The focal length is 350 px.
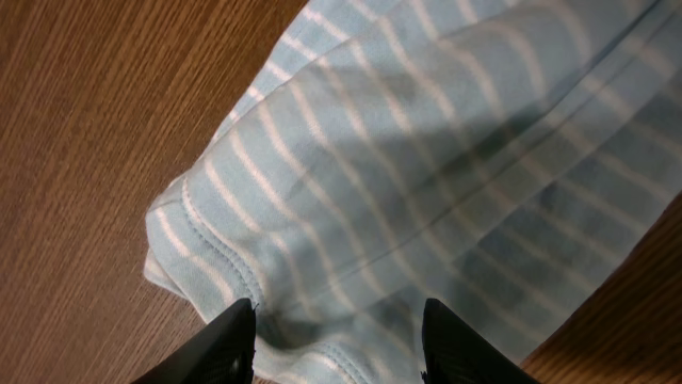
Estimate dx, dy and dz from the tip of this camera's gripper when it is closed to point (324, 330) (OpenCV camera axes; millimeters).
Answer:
(-5, 12, 19)

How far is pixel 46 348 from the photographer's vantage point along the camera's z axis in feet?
0.524

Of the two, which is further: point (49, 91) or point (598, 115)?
point (49, 91)

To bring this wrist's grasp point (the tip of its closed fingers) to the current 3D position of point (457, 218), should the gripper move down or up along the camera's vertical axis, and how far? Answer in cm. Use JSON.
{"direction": "up", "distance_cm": 2.6}

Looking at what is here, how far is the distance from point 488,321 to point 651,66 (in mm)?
82

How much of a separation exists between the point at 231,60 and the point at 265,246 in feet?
0.219

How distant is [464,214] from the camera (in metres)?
0.102

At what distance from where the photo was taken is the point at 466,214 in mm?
102

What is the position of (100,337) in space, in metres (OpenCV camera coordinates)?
(-0.107, 0.064, 0.152)

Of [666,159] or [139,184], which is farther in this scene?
[139,184]

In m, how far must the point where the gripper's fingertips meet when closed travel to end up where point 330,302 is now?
0.019

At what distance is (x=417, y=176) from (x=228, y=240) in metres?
0.064

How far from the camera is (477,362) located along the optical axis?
6.1cm

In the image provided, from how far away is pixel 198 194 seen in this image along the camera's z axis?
112mm

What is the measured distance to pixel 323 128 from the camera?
0.325 feet

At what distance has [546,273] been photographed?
0.100 metres

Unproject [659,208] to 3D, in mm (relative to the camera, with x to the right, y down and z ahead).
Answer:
(87, 4, 94)

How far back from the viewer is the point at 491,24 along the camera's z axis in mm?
94

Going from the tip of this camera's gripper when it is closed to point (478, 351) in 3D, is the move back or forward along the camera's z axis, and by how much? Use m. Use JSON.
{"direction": "back", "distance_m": 0.031}

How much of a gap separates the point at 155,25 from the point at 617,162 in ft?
0.518

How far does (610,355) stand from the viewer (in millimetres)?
105

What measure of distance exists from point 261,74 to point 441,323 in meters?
0.093

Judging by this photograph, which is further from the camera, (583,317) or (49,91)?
(49,91)

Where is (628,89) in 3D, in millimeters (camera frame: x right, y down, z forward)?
(75, -27, 89)

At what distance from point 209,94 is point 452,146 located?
0.286 ft
